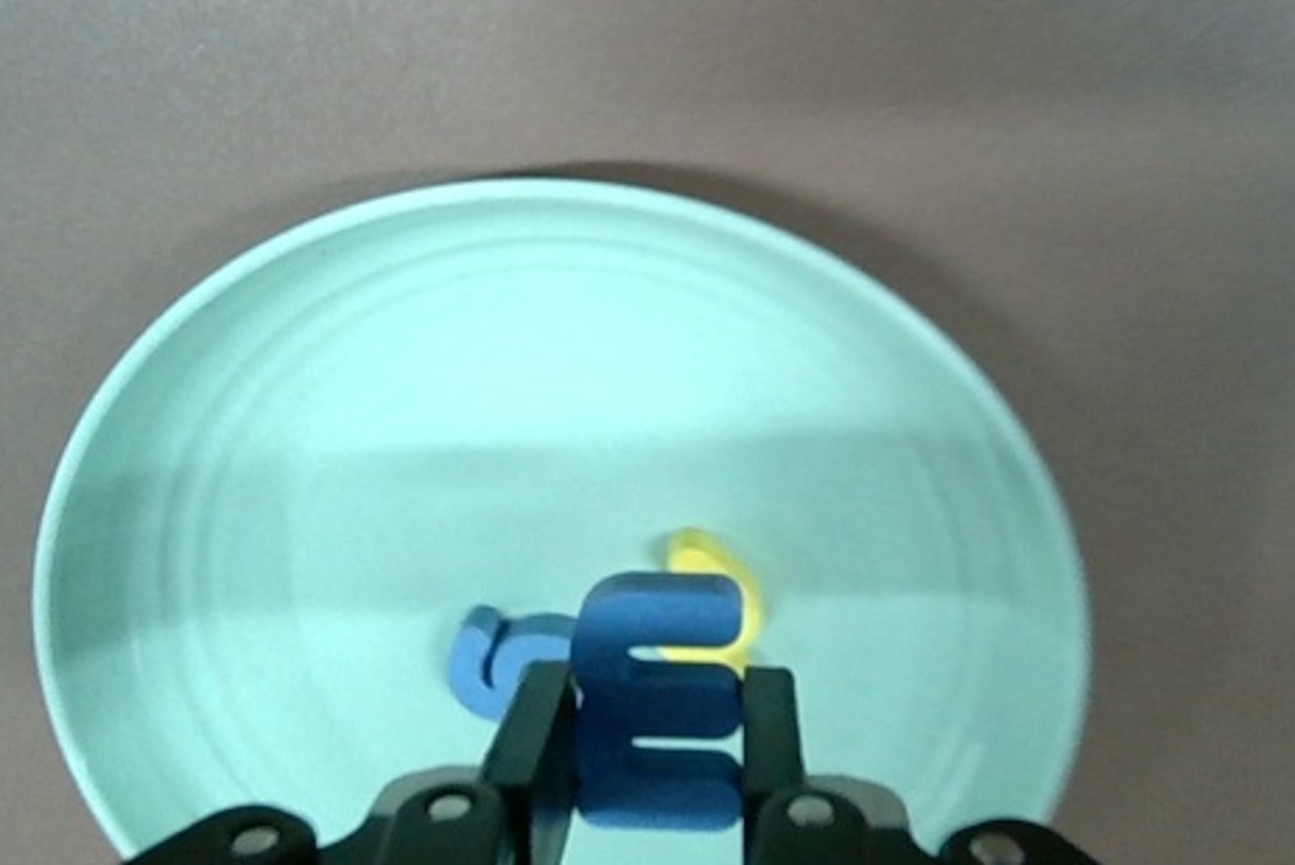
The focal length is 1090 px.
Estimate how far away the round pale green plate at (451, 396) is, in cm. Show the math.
True size ≈ 18.3 cm
Opposite edges: (44, 519), (1060, 508)
Apparent size = √((1060 − 44)² + (519 − 508)²) = 1016 px
Distance = focal length × true size / apparent size = 1090 × 18.3 / 1016 = 19.6 cm
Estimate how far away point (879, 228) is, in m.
0.20
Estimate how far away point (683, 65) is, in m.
0.20
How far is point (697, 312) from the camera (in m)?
0.20
